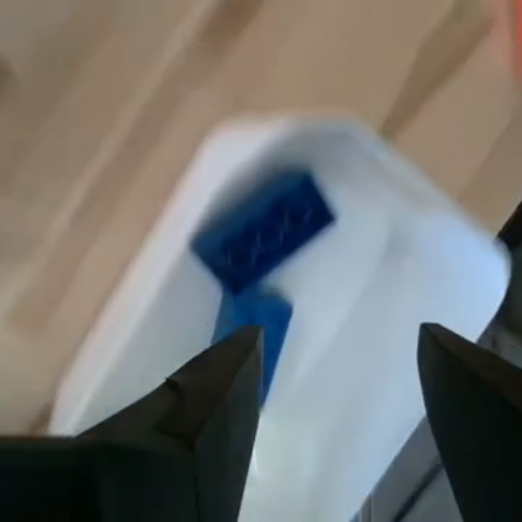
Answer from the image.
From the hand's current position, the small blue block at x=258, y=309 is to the left.
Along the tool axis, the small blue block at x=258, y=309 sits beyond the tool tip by 12 cm.
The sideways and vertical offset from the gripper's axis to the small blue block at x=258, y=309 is 3 cm to the left and 5 cm down.
